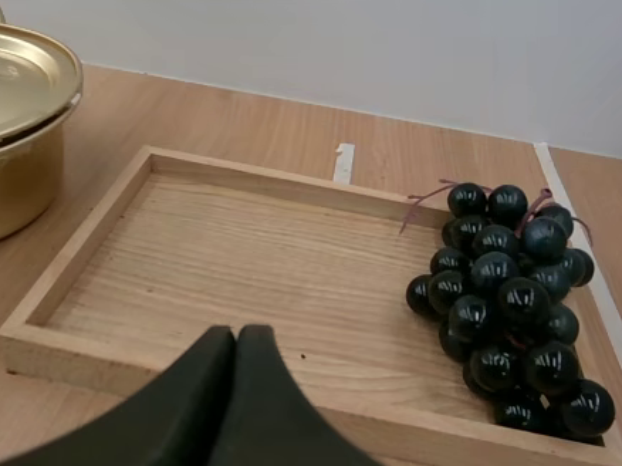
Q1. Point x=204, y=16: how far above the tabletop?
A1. 0.061 m

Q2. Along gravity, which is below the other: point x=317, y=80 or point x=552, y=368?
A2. Point x=317, y=80

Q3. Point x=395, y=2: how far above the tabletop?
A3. 0.097 m

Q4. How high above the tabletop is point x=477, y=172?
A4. 0.000 m

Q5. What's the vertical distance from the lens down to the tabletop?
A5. 0.220 m

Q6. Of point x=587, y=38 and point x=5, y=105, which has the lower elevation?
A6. Point x=5, y=105

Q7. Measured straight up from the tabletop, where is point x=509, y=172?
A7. 0.000 m

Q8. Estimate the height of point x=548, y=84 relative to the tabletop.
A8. 0.054 m

